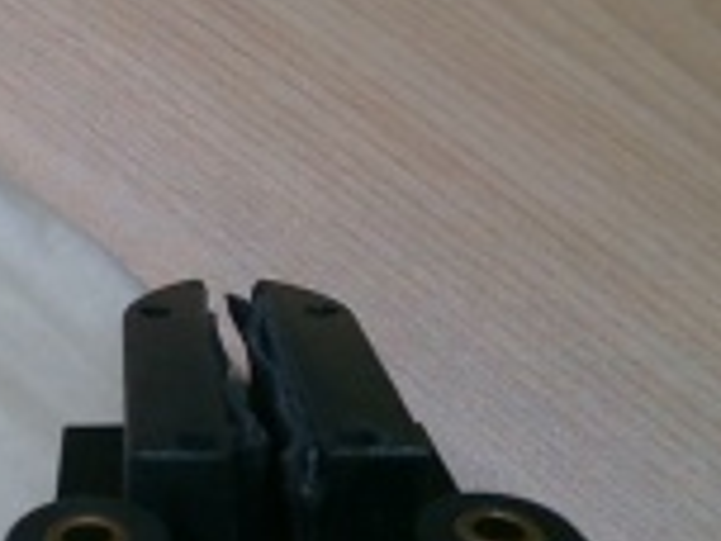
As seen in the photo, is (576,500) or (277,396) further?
(576,500)

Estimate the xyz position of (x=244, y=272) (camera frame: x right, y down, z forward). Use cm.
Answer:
(-1.7, 0.0, 15.0)

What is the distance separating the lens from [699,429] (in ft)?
0.493

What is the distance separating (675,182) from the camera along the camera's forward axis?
0.172 metres

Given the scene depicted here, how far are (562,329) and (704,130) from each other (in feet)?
0.152

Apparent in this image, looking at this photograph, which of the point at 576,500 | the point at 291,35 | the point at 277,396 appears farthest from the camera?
the point at 291,35

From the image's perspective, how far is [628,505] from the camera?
143mm

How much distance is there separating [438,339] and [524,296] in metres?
0.015

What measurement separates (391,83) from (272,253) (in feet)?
0.127

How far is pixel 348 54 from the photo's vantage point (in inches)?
6.89

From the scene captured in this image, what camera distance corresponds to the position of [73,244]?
0.485 ft

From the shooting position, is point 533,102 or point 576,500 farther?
point 533,102

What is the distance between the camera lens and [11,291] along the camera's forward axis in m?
0.142

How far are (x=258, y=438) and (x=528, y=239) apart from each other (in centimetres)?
8.7

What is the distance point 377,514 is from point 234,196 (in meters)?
0.088

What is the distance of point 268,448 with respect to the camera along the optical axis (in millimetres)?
83

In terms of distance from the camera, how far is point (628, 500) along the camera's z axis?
0.469 feet

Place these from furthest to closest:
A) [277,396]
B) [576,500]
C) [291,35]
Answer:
1. [291,35]
2. [576,500]
3. [277,396]

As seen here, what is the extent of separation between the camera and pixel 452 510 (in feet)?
0.247

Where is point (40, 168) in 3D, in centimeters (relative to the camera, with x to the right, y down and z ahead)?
(-4.9, -1.6, 15.4)

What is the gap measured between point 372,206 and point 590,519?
0.054 meters

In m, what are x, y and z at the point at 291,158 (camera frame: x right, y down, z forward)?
(-0.011, -0.017, 0.162)
